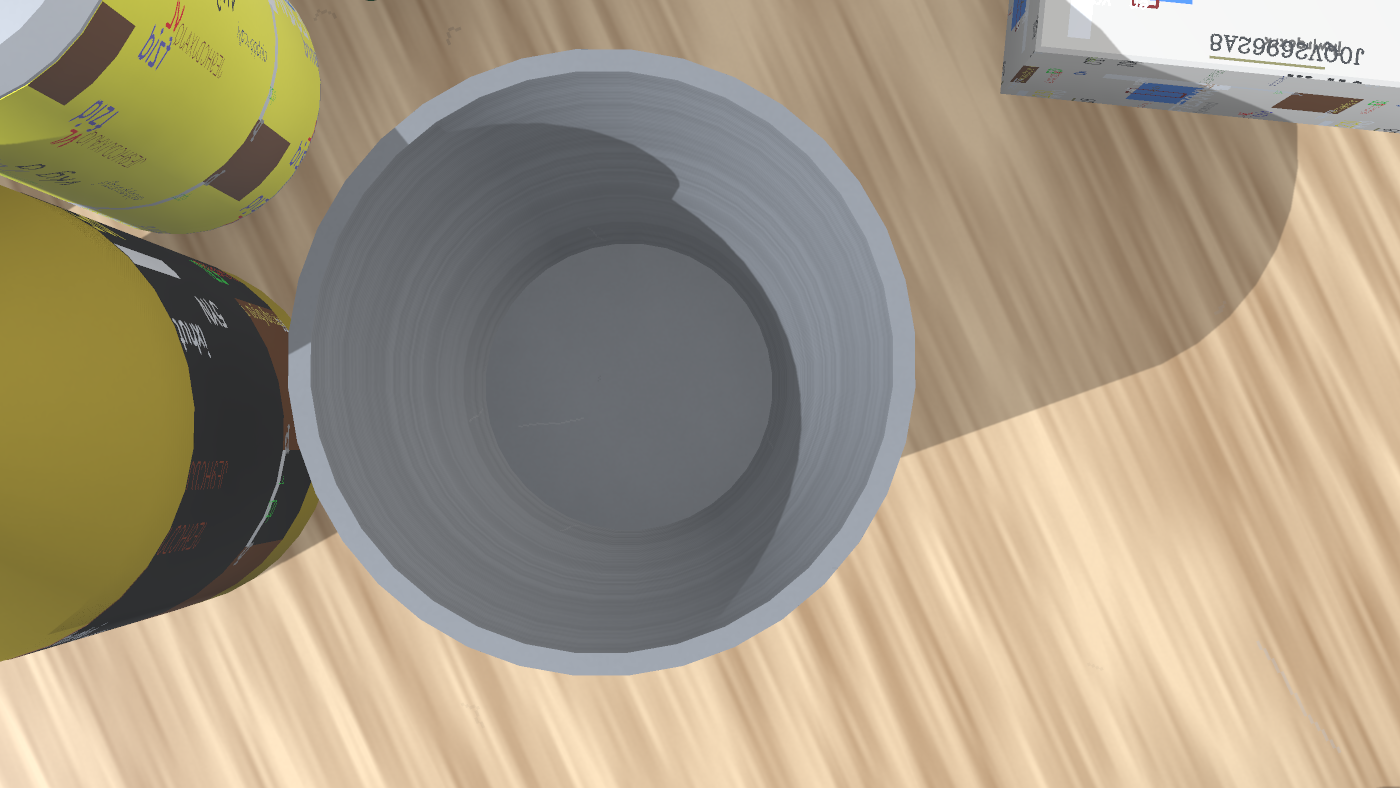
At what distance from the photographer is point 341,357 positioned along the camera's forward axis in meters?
0.279

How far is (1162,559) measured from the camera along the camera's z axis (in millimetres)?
369

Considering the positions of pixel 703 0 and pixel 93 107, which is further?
pixel 703 0

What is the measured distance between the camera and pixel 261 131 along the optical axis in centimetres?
33.3

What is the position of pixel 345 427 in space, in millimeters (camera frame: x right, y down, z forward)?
(-50, 5, 278)

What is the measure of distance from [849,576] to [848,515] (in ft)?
0.346

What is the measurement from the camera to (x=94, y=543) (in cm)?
24.7

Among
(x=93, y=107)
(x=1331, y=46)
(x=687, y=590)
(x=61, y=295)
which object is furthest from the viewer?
(x=1331, y=46)

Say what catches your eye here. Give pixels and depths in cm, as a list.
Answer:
- cup (601, 362): 36.6 cm

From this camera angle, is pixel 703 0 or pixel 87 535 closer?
pixel 87 535

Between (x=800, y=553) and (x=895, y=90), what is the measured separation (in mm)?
126

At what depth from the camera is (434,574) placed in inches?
10.86

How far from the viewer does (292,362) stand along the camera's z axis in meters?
0.266

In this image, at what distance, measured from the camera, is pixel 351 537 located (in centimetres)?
26.5

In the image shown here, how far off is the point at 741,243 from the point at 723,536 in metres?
0.049

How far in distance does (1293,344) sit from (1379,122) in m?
0.043

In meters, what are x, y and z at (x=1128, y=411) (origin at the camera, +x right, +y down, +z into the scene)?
(0.080, 0.003, 0.370)

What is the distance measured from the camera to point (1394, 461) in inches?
14.56
